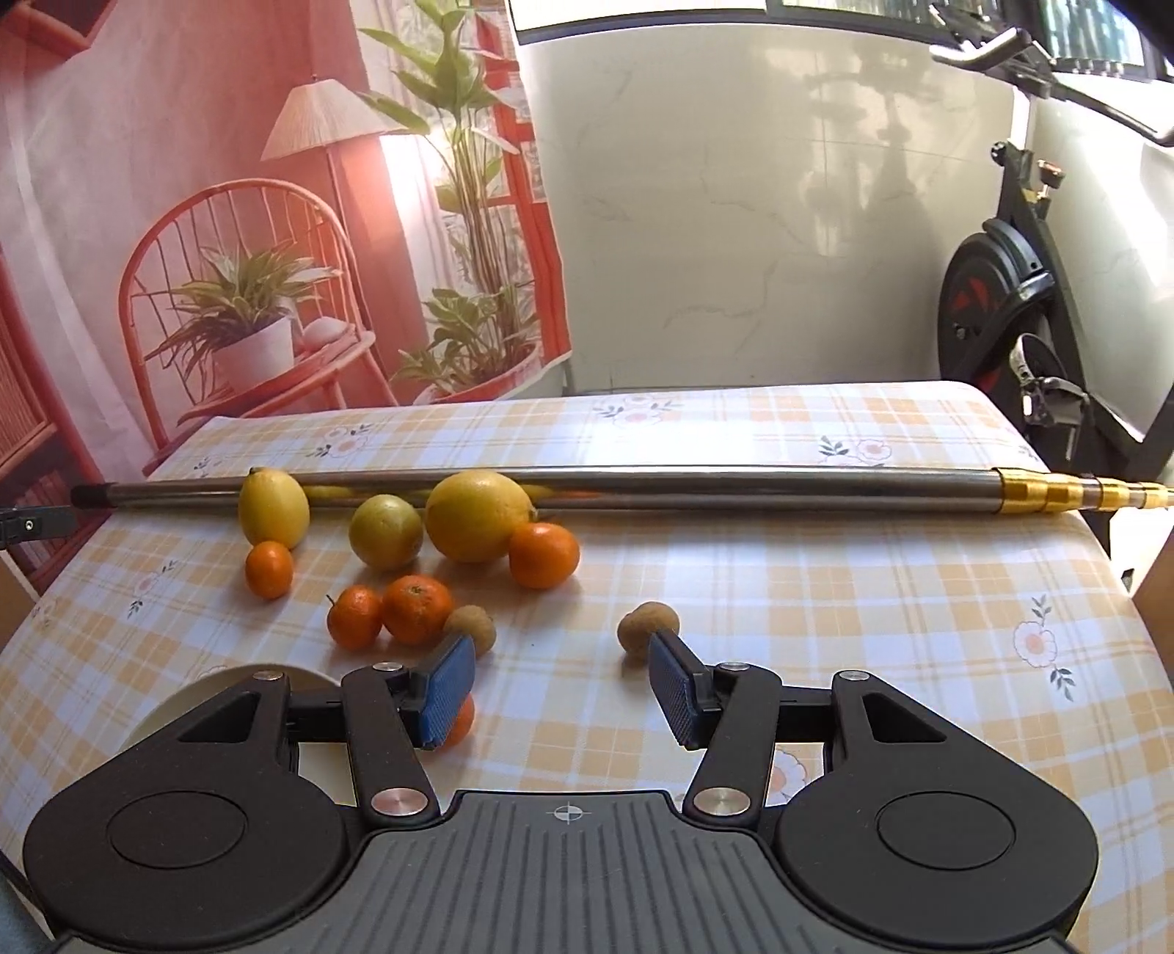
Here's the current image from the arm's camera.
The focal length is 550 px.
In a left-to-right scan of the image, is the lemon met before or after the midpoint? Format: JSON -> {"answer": "before"}
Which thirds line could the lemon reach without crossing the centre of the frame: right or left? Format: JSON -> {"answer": "left"}
